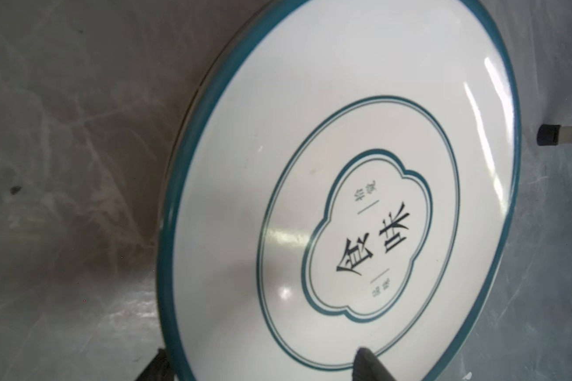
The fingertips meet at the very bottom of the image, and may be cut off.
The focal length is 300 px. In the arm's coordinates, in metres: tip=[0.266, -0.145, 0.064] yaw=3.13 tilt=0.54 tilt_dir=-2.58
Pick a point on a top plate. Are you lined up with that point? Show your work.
Top plate: pixel (344, 171)
Spot straight below the gripper: (251, 340)
Offset right in the picture ≈ 0.044 m
Offset up in the picture ≈ 0.056 m
Picture right, in the arm's axes = (cos(yaw), sin(yaw)) = (cos(3.13), sin(3.13)) = (-1.000, 0.012)
Picture up, in the arm's axes = (-sin(yaw), cos(yaw)) = (-0.012, -1.000)
Move = offset right · picture right + offset up · picture up = 0.044 · (-1.000, 0.012) + 0.056 · (-0.012, -1.000) = (-0.045, -0.055) m
Goal = tip + move = (0.266, -0.145) + (-0.045, -0.055) = (0.221, -0.200) m
Length of the move = √((-0.045)² + (-0.055)²) = 0.071 m
Lined up (within 0.02 m)? 0.071 ≥ 0.02, so no
